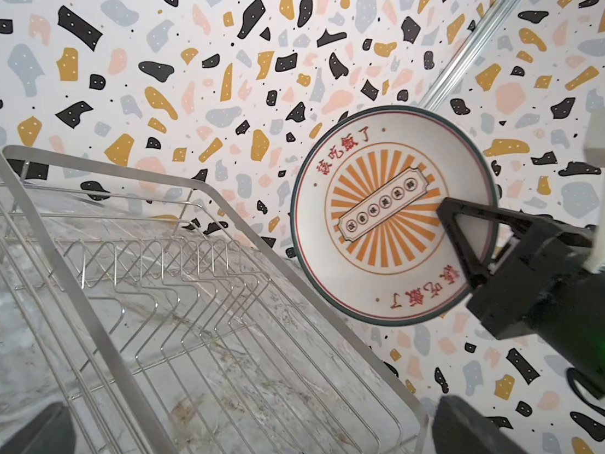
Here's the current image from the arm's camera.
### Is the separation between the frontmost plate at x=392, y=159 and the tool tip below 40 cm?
yes

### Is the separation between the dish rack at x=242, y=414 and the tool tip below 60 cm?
yes

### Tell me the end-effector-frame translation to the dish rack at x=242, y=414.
left by 0.7 cm; down by 27.4 cm; forward by 20.7 cm

